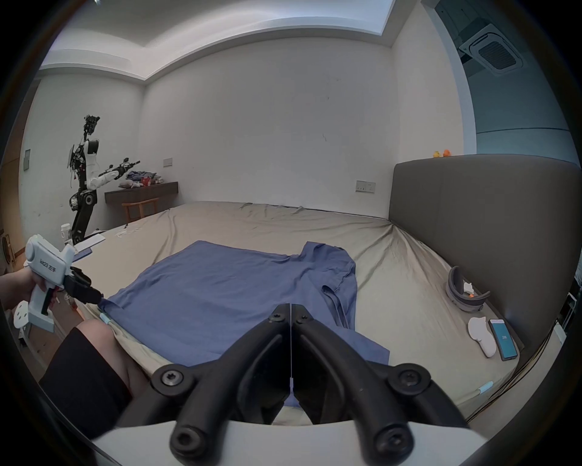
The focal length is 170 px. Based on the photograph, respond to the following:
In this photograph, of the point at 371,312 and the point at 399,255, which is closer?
the point at 371,312

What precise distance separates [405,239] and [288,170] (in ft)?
3.546

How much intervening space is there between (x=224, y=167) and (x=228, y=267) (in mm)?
1343

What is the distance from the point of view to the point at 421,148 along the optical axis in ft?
2.806

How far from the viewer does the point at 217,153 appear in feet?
4.927

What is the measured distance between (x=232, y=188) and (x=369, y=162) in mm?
1288

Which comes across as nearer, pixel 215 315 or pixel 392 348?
pixel 392 348

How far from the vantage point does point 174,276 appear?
1.431 ft

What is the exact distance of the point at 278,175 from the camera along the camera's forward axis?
4.842 ft

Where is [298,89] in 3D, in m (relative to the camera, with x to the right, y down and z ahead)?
(0.069, -1.286, 1.189)

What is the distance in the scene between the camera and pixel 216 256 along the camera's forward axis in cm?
58.8

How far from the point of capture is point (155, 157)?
162.6 cm

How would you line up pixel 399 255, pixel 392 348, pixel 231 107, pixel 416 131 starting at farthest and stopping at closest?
pixel 231 107 → pixel 416 131 → pixel 399 255 → pixel 392 348

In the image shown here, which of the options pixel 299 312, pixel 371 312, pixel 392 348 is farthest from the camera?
pixel 371 312

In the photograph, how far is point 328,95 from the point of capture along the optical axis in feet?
3.832

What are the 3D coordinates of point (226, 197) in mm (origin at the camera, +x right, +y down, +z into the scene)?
(-650, -355, 1631)

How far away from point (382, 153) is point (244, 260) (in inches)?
55.01

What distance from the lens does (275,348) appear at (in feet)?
0.228

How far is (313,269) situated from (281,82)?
64.67 inches

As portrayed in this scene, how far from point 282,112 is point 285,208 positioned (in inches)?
34.52

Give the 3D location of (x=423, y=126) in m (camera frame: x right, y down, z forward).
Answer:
(0.891, -0.714, 0.776)

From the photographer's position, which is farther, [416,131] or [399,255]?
[416,131]

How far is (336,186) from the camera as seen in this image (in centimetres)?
141.5
